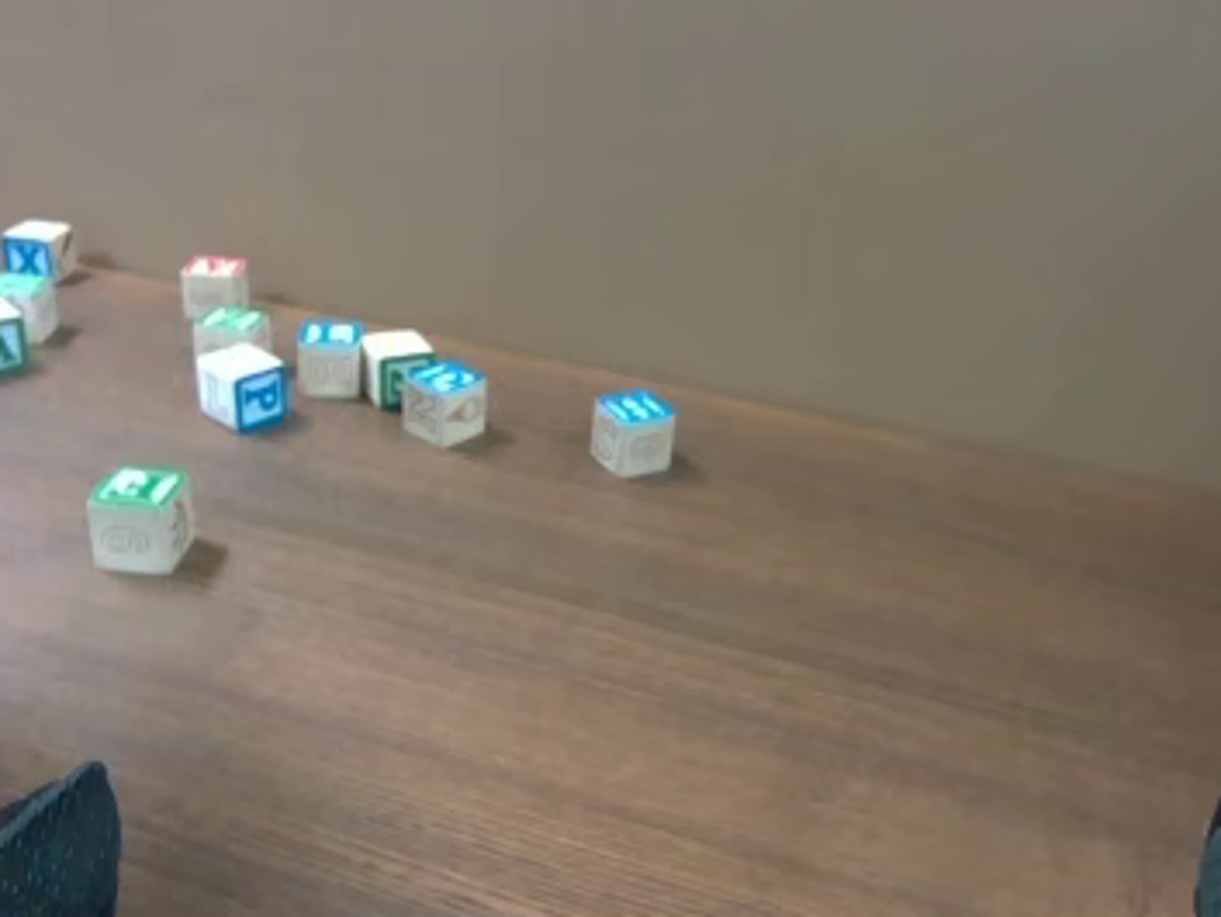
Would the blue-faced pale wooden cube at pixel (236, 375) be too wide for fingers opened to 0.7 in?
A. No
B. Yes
B
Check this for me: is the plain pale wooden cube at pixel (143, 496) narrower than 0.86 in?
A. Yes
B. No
B
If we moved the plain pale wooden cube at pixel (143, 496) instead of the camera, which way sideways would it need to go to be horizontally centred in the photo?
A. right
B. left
A
